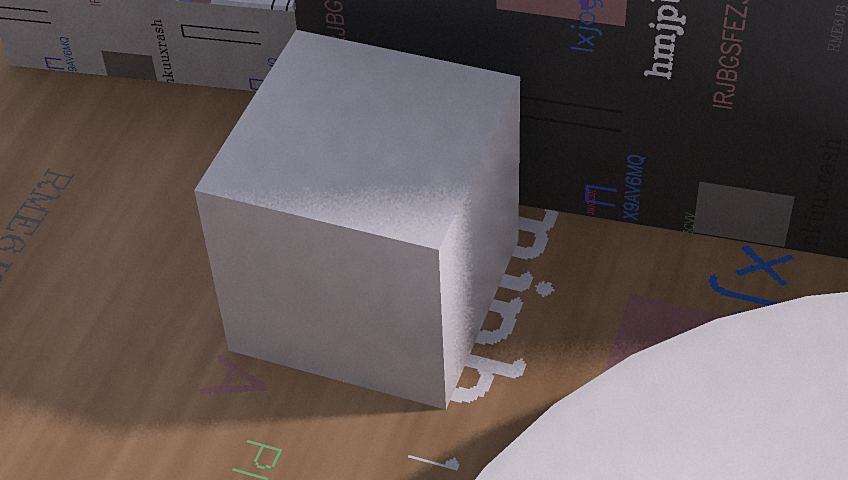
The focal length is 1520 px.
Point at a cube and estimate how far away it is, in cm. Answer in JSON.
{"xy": [365, 214], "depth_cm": 28.8}
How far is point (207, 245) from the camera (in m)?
0.31
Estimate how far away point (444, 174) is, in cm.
29.5
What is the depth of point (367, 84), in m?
0.31
